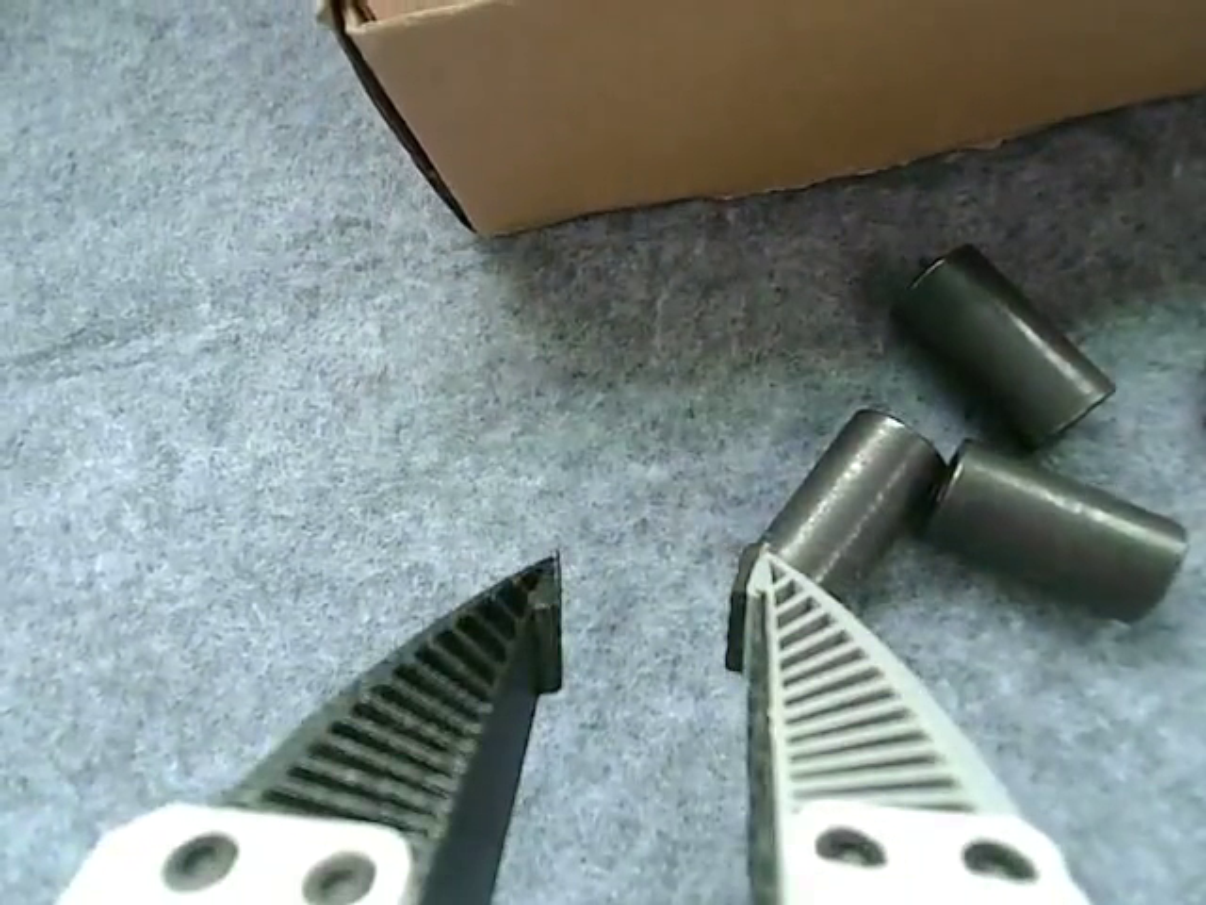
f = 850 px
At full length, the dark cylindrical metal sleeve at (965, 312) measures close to 31 mm.
